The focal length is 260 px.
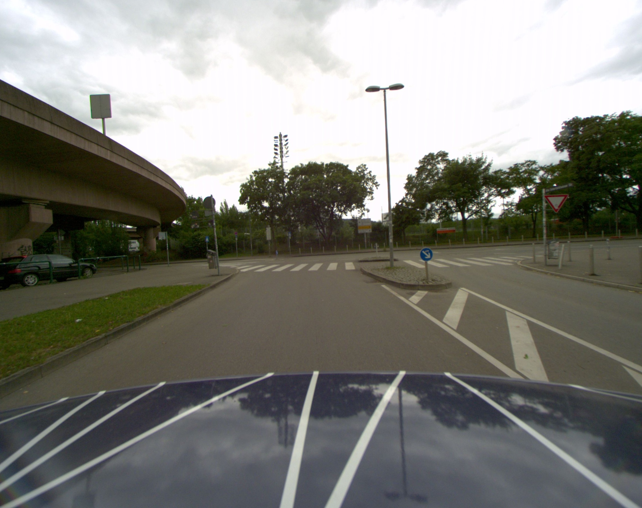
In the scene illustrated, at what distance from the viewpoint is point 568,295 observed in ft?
21.7

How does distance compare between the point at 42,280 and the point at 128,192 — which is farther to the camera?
the point at 128,192

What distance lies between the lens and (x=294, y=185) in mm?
34225

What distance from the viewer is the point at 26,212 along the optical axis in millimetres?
14730

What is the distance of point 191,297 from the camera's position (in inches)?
297

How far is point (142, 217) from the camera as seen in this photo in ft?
98.2

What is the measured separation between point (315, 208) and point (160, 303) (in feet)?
90.7

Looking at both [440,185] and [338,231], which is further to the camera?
[338,231]

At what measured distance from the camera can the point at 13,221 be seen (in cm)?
1465

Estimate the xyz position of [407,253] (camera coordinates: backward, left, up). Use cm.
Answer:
(-2554, -861, 8)

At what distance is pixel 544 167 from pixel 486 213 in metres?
8.79

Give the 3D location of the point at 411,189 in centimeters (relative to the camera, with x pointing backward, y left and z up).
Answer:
(-3699, -1314, 932)

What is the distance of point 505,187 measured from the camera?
32.3m

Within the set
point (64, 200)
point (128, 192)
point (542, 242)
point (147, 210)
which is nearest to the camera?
point (64, 200)

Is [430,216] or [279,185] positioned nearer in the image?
[279,185]

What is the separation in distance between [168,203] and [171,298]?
3337 cm

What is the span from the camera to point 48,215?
15.9 meters

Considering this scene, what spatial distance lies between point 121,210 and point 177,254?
2232 cm

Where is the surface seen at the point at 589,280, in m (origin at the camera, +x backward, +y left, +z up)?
(-7.78, -7.99, -0.76)

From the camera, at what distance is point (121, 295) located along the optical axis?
7.74 metres

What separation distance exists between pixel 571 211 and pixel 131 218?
55.3 meters

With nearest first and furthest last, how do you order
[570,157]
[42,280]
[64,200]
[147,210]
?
[42,280], [64,200], [147,210], [570,157]

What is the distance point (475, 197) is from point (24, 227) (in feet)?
144
